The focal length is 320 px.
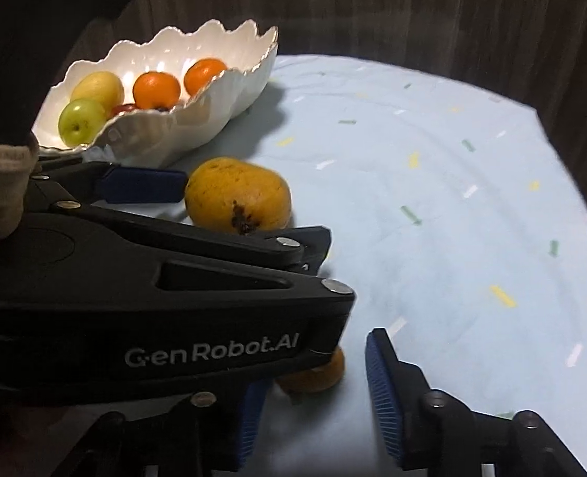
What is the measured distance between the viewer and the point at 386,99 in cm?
27.7

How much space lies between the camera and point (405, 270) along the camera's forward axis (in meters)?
0.148

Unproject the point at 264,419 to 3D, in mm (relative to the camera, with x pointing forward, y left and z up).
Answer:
(107, 12, -67)

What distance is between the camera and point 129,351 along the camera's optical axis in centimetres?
4.6

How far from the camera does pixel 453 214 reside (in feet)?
0.557

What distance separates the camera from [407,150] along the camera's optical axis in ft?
0.714

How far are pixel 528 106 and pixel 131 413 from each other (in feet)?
2.098

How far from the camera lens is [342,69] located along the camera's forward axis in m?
0.333

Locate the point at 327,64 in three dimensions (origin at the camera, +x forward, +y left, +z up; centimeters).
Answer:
(34.4, -3.8, 20.9)

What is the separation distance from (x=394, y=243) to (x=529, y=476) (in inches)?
5.06

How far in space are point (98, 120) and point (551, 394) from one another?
35.5cm

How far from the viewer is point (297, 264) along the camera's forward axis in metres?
0.088

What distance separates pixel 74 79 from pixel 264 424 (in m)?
0.402

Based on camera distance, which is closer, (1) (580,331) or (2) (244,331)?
(2) (244,331)

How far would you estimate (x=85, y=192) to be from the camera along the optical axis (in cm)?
11.4

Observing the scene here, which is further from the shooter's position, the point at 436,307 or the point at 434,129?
the point at 434,129
